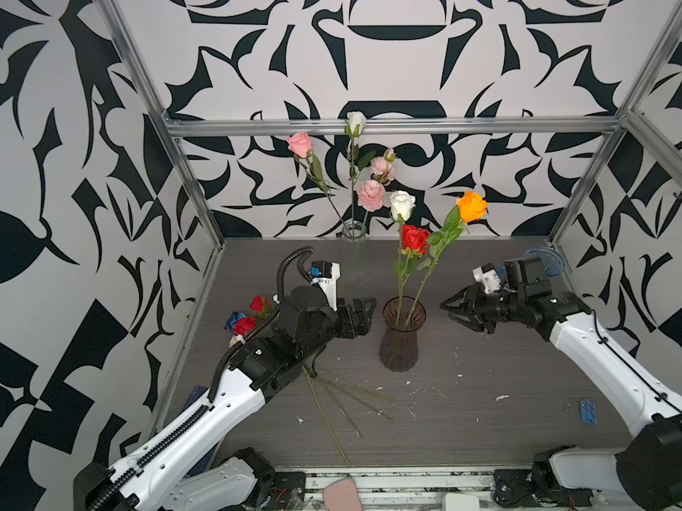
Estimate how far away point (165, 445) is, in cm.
42.5
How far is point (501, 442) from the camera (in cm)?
82.0
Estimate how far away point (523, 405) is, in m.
0.878
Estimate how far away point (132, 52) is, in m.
0.813
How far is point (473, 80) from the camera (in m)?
0.890
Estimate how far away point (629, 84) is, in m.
0.900
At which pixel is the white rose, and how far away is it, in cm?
(356, 121), 89.5 cm
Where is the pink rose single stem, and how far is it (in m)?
(299, 144), 0.852 m
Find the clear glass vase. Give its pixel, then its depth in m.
(356, 264), 1.062 m
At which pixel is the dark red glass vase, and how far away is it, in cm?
(399, 350), 94.6 cm
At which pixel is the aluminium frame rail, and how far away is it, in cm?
(178, 127), 95.3 cm
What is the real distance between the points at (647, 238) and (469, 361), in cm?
53.0
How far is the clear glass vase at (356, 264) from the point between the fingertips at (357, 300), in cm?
33.3
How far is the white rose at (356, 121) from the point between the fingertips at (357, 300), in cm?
46.7
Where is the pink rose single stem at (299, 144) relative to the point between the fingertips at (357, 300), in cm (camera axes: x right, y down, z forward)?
-14.4, -36.6, 11.1
